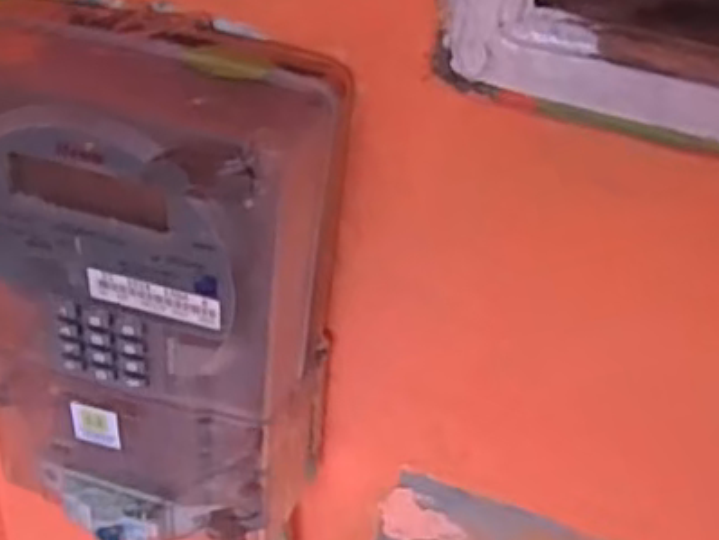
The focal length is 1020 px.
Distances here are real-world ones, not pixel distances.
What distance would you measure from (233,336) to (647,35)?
0.541 ft

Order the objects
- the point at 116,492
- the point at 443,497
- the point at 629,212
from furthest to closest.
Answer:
1. the point at 443,497
2. the point at 116,492
3. the point at 629,212

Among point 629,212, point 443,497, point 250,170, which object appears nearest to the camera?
point 250,170

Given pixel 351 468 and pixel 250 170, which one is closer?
pixel 250 170

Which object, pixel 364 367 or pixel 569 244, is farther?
pixel 364 367

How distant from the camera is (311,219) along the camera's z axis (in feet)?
1.141

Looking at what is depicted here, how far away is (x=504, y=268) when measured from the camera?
376 mm

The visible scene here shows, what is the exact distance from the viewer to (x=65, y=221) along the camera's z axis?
13.39 inches

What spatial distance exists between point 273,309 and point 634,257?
126 mm

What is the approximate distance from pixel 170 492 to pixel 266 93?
174 millimetres

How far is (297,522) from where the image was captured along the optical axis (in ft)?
1.710

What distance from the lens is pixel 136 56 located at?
0.335 meters

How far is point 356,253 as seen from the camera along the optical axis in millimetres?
393

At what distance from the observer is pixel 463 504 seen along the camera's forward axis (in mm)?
463

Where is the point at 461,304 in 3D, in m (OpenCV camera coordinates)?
(0.039, 0.013, 0.392)

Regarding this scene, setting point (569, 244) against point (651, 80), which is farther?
point (569, 244)

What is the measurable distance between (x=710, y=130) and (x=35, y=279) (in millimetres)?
231

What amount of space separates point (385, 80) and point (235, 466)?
0.157 metres

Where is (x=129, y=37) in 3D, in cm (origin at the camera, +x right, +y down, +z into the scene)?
(-7.7, -7.8, 34.5)

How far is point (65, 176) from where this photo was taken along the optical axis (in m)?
0.330

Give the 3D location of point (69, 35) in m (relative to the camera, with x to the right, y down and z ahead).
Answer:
(-0.097, -0.078, 0.341)

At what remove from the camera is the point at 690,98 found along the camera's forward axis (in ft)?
1.036

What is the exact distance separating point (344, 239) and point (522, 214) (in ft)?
0.231
